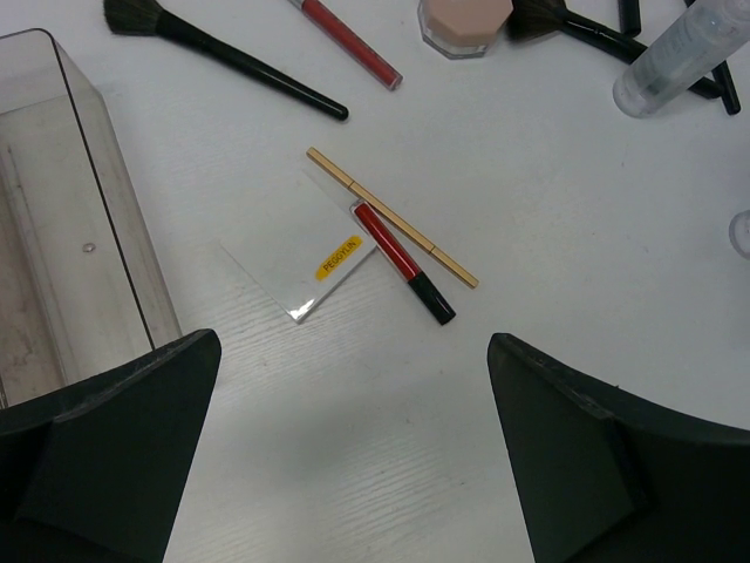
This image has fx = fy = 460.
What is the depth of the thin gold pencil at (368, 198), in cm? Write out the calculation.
Physical size ≈ 15.2 cm
Opposite edges: (308, 150), (477, 285)
Apparent size = √((477 - 308)² + (285 - 150)²) = 216 px
Distance = focal length · physical size / apparent size = 460 · 15.2 / 216 = 32.4 cm
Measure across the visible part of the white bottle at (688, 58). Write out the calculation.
Physical size ≈ 3.8 cm
Opposite edges: (665, 32), (703, 75)
Apparent size = √((703 - 665)² + (75 - 32)²) = 57 px
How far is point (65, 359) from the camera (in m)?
0.289
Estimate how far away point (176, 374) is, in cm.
11.8
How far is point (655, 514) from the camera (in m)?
0.064
